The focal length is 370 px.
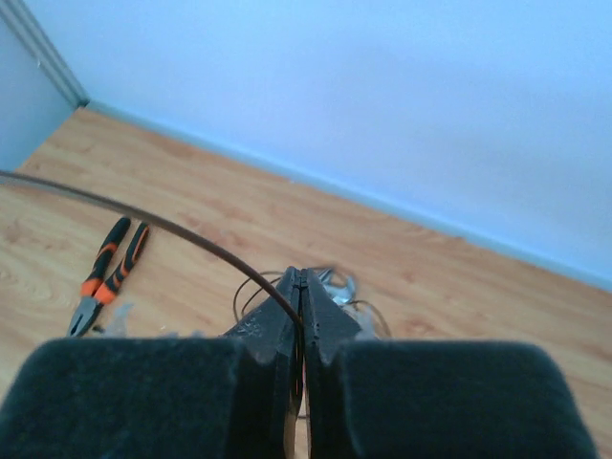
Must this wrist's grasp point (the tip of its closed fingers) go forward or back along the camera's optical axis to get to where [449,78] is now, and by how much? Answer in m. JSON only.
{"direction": "forward", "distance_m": 0.225}

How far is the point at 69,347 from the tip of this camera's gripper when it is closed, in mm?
117

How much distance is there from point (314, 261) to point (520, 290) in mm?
286

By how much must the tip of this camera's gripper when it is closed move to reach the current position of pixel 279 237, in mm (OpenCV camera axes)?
(-29, -4, 417)

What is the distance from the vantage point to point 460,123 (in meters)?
0.413

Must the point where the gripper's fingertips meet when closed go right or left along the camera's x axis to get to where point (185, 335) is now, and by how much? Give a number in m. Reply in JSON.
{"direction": "left", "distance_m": 0.152}

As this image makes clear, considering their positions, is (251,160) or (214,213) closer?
(214,213)

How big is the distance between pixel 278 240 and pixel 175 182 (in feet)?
0.707

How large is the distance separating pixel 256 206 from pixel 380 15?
0.331 meters

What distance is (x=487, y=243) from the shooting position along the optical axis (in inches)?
21.32

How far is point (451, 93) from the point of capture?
38.6 cm

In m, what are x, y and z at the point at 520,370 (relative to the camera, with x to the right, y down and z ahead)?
(0.019, 0.012, 0.032)

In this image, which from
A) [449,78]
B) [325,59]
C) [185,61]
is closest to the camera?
[449,78]

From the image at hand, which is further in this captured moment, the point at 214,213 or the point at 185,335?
the point at 214,213

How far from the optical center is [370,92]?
43.2cm

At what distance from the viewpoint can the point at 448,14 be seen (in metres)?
0.325

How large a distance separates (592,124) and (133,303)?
22.98 inches

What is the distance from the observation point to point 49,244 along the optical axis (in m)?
0.585

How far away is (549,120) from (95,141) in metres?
0.715

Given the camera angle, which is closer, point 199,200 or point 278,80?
point 278,80

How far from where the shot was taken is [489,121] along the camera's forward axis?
0.394 meters

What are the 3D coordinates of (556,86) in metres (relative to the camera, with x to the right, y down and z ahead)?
(0.230, -0.128, 0.335)

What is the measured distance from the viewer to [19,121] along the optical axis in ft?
2.243

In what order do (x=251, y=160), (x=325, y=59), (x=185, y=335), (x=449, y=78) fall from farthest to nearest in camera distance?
(x=251, y=160) → (x=185, y=335) → (x=325, y=59) → (x=449, y=78)

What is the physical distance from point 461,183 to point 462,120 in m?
0.103

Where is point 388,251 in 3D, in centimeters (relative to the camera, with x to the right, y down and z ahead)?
(12.5, 3.6, 54.3)

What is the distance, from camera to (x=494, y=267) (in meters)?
0.521
